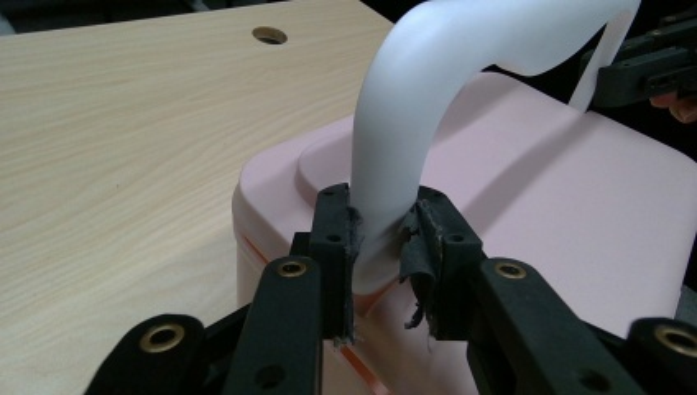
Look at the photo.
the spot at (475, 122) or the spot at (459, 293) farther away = spot at (475, 122)
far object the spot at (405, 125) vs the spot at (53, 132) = spot at (53, 132)
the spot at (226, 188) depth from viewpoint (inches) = 13
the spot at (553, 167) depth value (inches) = 7
